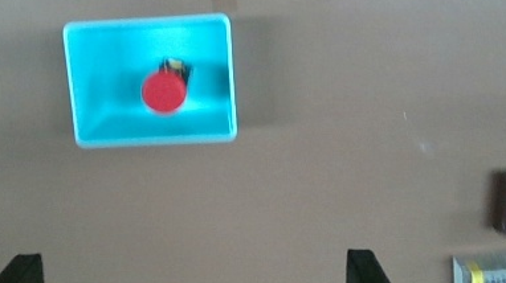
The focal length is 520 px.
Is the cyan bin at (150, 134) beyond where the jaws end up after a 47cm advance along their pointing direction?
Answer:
Nope
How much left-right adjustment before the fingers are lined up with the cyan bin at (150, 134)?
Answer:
Left by 2.5in
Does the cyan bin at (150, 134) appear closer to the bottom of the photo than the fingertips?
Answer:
Nope
